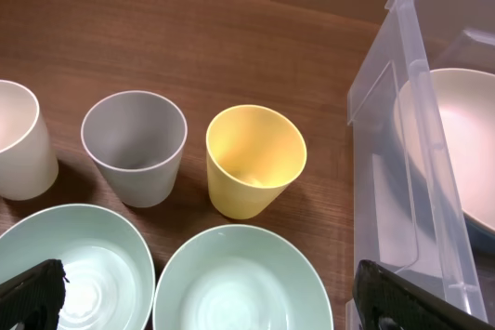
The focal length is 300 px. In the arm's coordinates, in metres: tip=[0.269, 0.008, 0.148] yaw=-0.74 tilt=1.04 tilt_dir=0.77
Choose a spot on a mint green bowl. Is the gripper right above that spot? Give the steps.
Mint green bowl: pixel (240, 287)
Spot straight below the gripper: (189, 328)
Gap right in the image ≈ 0.041 m
Gap up in the image ≈ 0.031 m
Image right, in the arm's axes = (cos(yaw), sin(yaw)) = (cos(-0.74), sin(-0.74)) = (0.738, -0.674)
Image up, in the arm's axes = (-sin(yaw), cos(yaw)) = (0.674, 0.738)
Move = gap right × image right + gap up × image up = 0.041 × (0.738, -0.674) + 0.031 × (0.674, 0.738) = (0.051, -0.005) m
Target = tip + move = (0.269, 0.008) + (0.051, -0.005) = (0.320, 0.003) m
Distance to move = √(0.051² + (-0.005)²) = 0.051 m
Lined up (within 0.02 m)? 0.051 ≥ 0.02, so no
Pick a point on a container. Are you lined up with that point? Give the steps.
Container: pixel (438, 33)
Spot straight below the gripper: (189, 328)
Gap right in the image ≈ 0.253 m
Gap up in the image ≈ 0.274 m
Image right, in the arm's axes = (cos(yaw), sin(yaw)) = (cos(-0.74), sin(-0.74)) = (0.738, -0.674)
Image up, in the arm's axes = (-sin(yaw), cos(yaw)) = (0.674, 0.738)
Move = gap right × image right + gap up × image up = 0.253 × (0.738, -0.674) + 0.274 × (0.674, 0.738) = (0.371, 0.032) m
Target = tip + move = (0.269, 0.008) + (0.371, 0.032) = (0.640, 0.040) m
Distance to move = √(0.371² + 0.032²) = 0.372 m
Lined up (within 0.02 m)? 0.372 ≥ 0.02, so no
